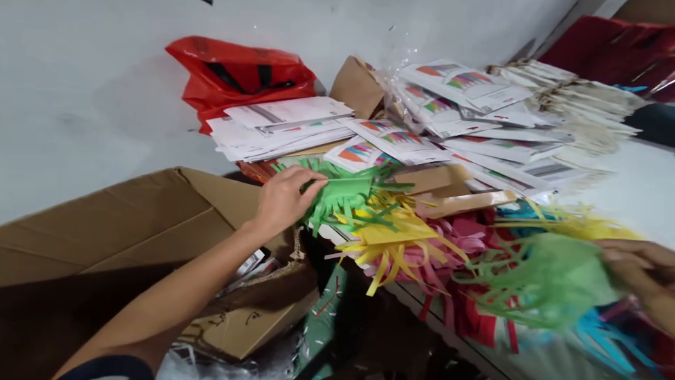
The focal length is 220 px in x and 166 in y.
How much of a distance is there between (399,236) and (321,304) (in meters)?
0.927

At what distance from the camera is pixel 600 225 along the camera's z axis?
1.100 feet

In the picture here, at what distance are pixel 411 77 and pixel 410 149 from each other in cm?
23.3

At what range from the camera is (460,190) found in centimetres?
48.1

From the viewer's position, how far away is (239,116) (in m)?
0.530

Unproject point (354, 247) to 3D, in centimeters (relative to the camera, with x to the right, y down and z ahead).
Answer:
(3.1, 13.7, 38.2)

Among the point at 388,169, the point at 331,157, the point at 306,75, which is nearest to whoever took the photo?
the point at 388,169

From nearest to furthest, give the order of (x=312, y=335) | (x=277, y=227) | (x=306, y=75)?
(x=277, y=227)
(x=306, y=75)
(x=312, y=335)

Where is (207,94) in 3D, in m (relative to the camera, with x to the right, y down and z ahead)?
(-0.277, -0.271, 0.486)

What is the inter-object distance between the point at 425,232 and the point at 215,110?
58.0 cm

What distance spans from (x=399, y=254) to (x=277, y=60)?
1.815ft

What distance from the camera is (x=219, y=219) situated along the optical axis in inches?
30.63

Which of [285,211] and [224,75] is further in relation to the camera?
[224,75]

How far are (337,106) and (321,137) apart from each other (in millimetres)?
159

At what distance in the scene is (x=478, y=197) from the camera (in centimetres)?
37.0

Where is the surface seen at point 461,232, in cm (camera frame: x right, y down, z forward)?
(22.6, 10.3, 38.3)

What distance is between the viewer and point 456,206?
0.360 metres

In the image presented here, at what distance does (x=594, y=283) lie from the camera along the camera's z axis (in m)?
0.231

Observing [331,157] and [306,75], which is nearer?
[331,157]

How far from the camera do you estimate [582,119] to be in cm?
60.7

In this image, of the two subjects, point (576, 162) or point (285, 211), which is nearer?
point (285, 211)

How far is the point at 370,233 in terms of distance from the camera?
0.347 meters

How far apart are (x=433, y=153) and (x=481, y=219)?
0.691 feet
